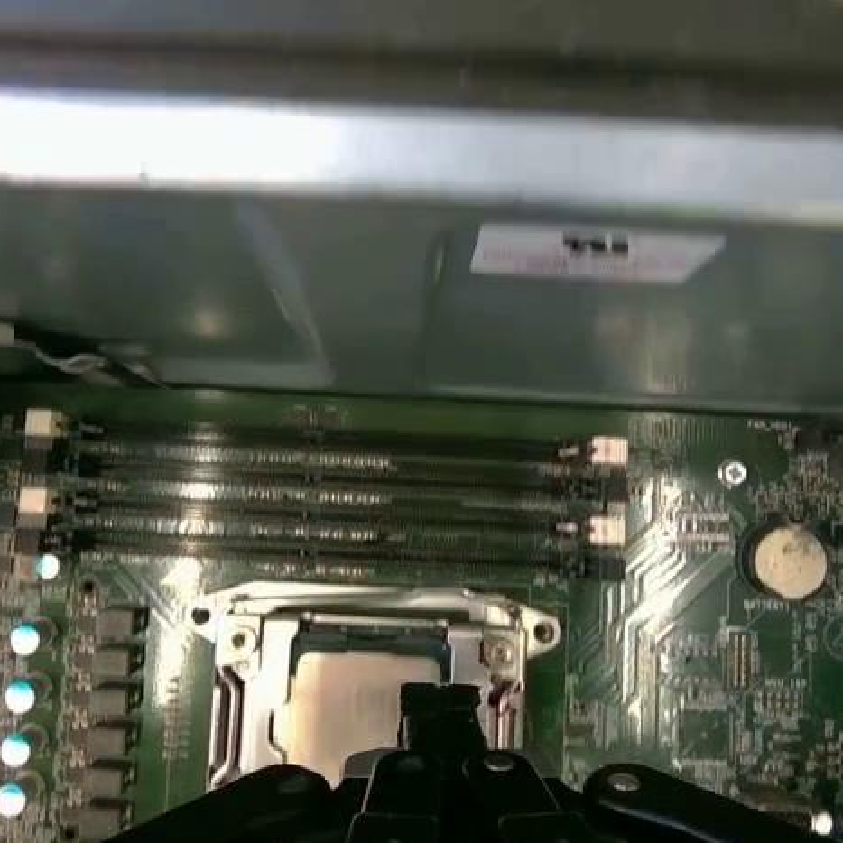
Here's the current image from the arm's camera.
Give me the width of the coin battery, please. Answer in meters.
0.021 m

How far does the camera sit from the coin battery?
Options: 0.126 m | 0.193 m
0.193 m

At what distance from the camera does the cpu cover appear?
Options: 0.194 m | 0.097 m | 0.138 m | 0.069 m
0.194 m

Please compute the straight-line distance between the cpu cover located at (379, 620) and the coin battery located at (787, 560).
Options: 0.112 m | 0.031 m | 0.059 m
0.112 m

